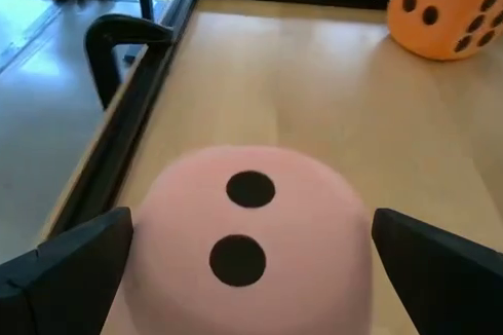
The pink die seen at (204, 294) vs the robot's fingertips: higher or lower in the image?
Lower.
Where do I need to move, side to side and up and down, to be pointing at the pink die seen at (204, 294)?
0.5 inches left and 0.7 inches down.
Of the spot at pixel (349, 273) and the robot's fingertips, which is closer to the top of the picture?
The robot's fingertips.
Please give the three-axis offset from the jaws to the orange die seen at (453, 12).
8.0 inches right, 3.3 inches up and 9.2 inches forward.
